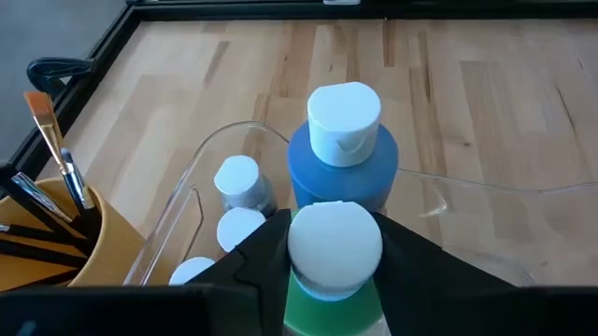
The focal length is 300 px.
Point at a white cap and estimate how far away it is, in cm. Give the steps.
Position in the image: (343, 104)
Endpoints: (342, 84), (349, 166)
Span in pixels = sqrt((349 - 342)^2 + (166 - 84)^2) = 82 px
Physical span ≈ 3.2 cm
Depth = focal length * physical span / span in pixels = 300 * 3.2 / 82 = 11.7 cm
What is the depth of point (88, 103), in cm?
37.2
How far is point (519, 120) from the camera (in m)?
0.304
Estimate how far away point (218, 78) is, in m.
0.374
